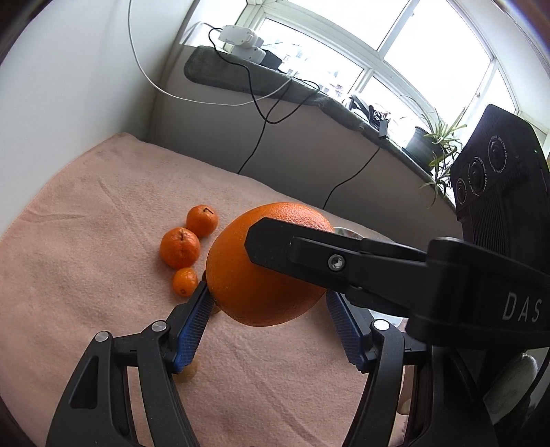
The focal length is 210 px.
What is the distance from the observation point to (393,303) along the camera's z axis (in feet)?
0.152

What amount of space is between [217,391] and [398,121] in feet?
5.037

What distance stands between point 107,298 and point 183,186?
18.8cm

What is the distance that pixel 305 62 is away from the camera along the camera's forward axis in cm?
92.1

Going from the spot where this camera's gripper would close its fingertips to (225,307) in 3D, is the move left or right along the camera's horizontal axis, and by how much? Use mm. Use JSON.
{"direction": "left", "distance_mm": 21}

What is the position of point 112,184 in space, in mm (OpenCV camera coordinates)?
(-210, -59, 219)

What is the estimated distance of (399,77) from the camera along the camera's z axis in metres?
0.842

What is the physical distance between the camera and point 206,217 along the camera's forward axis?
0.740 ft

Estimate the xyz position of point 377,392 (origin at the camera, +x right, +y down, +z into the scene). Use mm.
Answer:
(31, 47, 41)

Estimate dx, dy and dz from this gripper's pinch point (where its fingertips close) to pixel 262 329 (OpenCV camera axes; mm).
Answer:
(-8, 62, 58)

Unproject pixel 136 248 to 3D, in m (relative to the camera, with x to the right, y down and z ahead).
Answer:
(-0.136, 0.020, 0.183)

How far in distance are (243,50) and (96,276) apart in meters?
0.507

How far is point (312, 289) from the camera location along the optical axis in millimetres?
92

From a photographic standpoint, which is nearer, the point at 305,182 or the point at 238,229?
the point at 238,229

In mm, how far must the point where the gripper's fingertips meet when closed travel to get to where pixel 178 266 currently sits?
104

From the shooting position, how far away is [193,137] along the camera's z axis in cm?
44.0

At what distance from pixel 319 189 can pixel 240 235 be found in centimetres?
46.9

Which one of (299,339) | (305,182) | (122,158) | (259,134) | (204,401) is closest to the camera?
(204,401)

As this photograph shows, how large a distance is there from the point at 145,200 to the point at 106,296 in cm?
13.4

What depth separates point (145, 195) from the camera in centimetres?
23.5

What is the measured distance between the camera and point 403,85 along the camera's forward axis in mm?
878

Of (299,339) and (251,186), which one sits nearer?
(299,339)

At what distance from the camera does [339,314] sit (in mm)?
90

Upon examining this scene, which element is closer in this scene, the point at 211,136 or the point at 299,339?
the point at 299,339

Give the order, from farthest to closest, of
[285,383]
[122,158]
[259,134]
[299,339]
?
[259,134] → [122,158] → [299,339] → [285,383]

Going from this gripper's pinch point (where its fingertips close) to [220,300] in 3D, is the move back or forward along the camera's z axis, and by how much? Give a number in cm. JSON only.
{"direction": "back", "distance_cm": 3.7}

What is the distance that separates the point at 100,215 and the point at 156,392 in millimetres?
224
